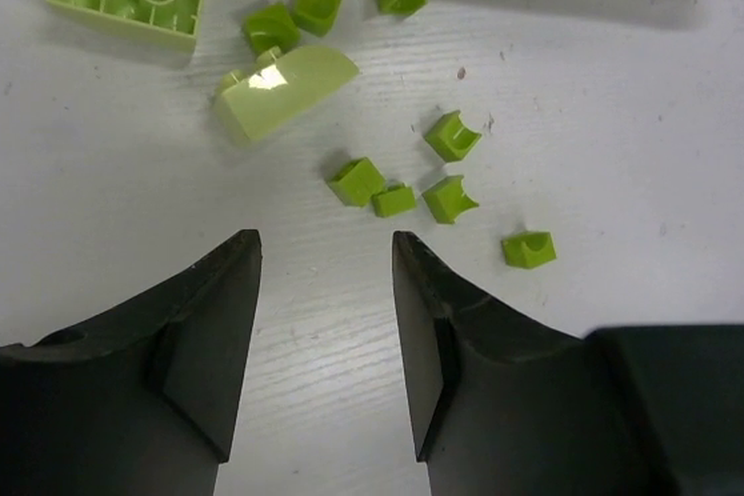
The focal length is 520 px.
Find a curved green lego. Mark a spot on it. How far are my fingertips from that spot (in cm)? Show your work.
Where the fingertips would meet: pixel (333, 240), depth ~ 14.9 cm
Curved green lego: pixel (260, 99), depth ~ 17.6 cm
Forward = object depth - fingertip depth = 17.6 - 14.9 = 2.7 cm
Right of the fingertips ~ -2.6 cm
Down from the fingertips ~ -4.5 cm
Straight-line distance = sqrt(forward**2 + right**2 + down**2) = sqrt(2.7**2 + (-2.6)**2 + (-4.5)**2) = 5.9 cm
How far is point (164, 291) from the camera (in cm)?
9.6
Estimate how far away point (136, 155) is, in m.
0.191
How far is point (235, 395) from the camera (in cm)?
11.9
